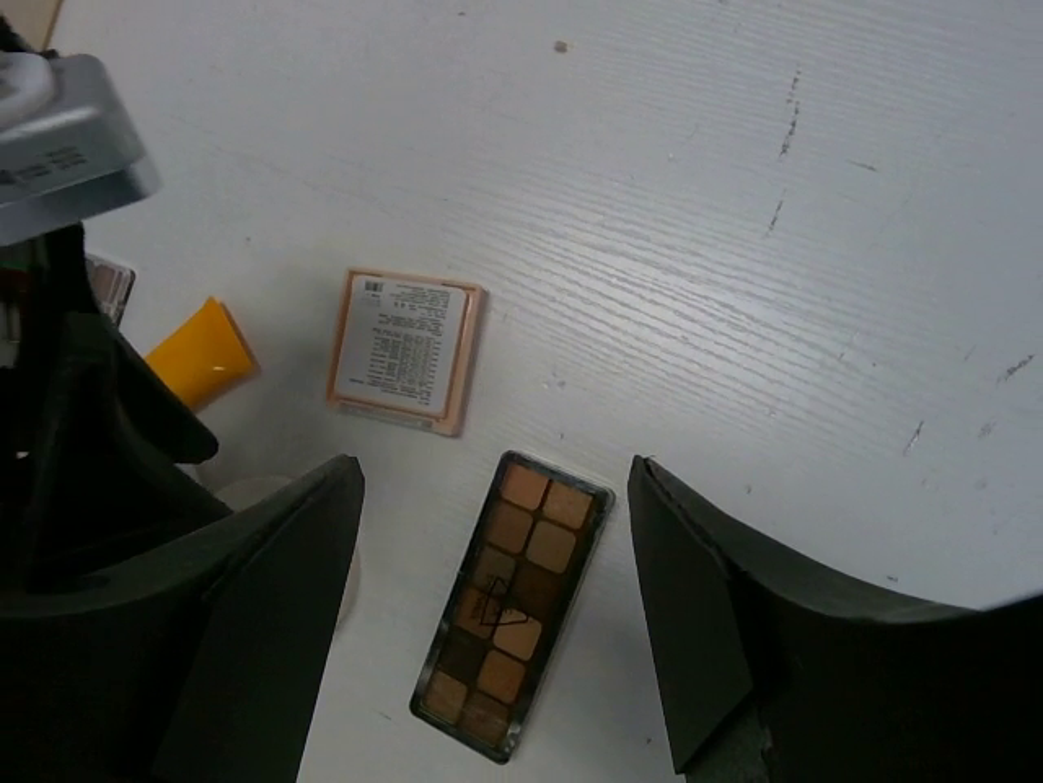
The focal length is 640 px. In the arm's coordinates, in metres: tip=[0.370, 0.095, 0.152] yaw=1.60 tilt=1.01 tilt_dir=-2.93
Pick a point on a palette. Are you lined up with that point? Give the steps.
Palette: at (541, 521)
Going straight down, the gripper lands at: (595, 467)
Gap right in the image ≈ -0.024 m
Gap up in the image ≈ -0.024 m
Image right, in the arm's axes = (cos(yaw), sin(yaw)) = (cos(1.60), sin(1.60)) = (-0.029, 1.000)
Image up, in the arm's axes = (-sin(yaw), cos(yaw)) = (-1.000, -0.029)
Move = gap right × image right + gap up × image up = -0.024 × (-0.029, 1.000) + (-0.024) × (-1.000, -0.029) = (0.025, -0.023) m
Goal = tip + move = (0.370, 0.095) + (0.025, -0.023) = (0.395, 0.072) m
Length of the move = √(0.025² + (-0.023)²) = 0.034 m
Lined up (within 0.02 m)? 0.034 ≥ 0.02, so no
